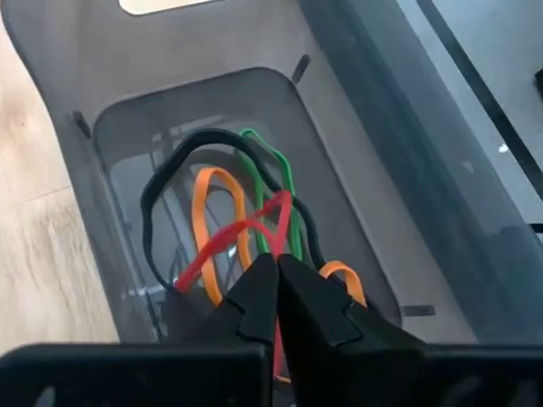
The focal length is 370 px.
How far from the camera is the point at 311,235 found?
0.191 meters

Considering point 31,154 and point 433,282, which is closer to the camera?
point 31,154

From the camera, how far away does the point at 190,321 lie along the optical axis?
0.547 ft

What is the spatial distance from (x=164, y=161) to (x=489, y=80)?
62.85 inches

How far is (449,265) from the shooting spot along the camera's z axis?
201 millimetres

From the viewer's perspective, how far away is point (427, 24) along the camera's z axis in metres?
1.469

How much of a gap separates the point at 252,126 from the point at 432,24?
156.2 centimetres

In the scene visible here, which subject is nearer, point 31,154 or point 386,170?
point 31,154

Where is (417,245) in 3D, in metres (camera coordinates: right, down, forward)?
(0.078, 0.023, 0.205)

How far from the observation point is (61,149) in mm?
175

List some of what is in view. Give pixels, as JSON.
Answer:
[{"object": "red rubber band", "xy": [225, 243]}]

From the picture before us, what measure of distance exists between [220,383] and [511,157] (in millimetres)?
1599

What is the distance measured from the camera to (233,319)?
0.065m

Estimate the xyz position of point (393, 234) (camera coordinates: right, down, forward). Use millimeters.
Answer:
(65, 17, 204)

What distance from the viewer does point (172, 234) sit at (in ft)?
0.580

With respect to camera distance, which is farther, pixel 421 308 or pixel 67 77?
pixel 421 308

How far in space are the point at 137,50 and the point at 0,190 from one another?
9.5 cm

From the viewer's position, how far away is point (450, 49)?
145.9 centimetres
